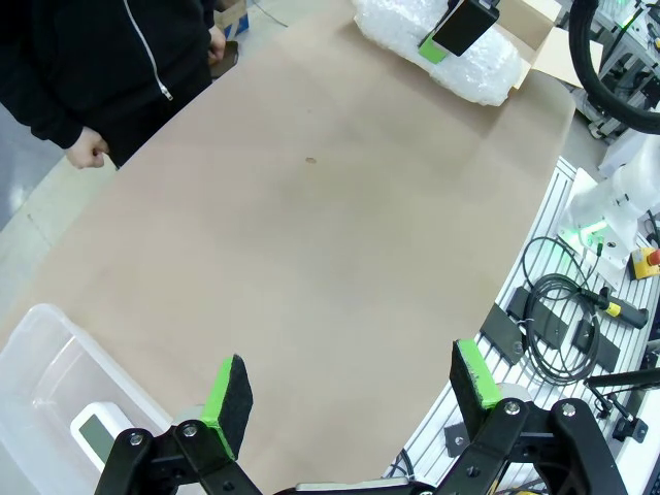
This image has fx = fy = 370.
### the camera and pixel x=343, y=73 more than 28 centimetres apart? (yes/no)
Yes

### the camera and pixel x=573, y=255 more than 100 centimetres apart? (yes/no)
No

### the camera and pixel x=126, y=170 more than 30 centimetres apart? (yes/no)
Yes

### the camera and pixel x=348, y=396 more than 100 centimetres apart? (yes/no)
No

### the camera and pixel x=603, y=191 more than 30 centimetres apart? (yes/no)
Yes

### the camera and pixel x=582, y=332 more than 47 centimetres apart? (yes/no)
Yes

